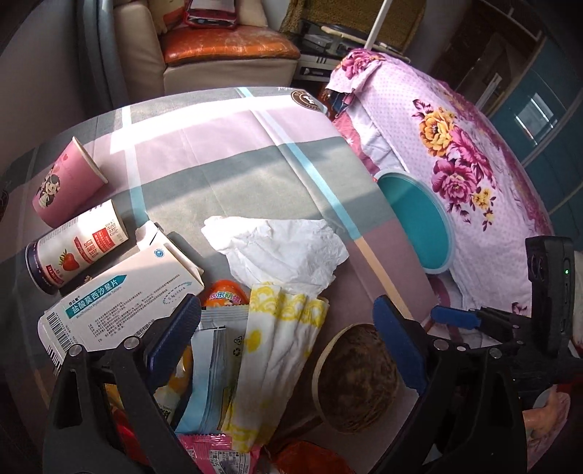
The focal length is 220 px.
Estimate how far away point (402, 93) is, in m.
0.46
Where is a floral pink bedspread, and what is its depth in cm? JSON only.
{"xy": [442, 140], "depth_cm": 41.6}
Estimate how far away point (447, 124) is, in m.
0.40
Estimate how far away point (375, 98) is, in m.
0.53
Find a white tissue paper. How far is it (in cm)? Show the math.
Pixel: (298, 254)
Opposite edges: (225, 255), (346, 259)
Apparent size = sqrt((346 - 225)**2 + (259 - 255)**2) = 121 px
Physical size ~ 10.7 cm
Distance from the camera = focal length * physical size / apparent size = 220 * 10.7 / 121 = 19.5 cm
